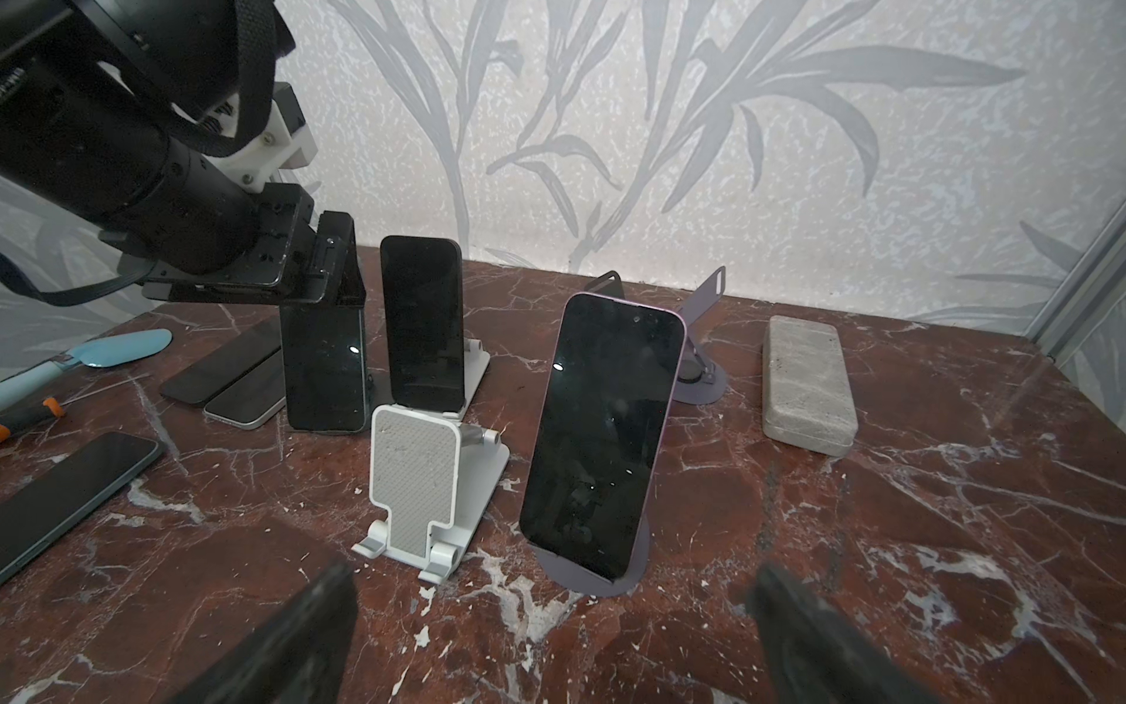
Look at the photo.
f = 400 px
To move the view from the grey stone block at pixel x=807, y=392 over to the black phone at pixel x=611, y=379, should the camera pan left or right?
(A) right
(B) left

B

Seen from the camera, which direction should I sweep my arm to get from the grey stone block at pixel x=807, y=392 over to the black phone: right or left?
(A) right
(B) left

B

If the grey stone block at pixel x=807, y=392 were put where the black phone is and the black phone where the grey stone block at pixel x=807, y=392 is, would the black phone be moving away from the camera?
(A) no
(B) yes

B

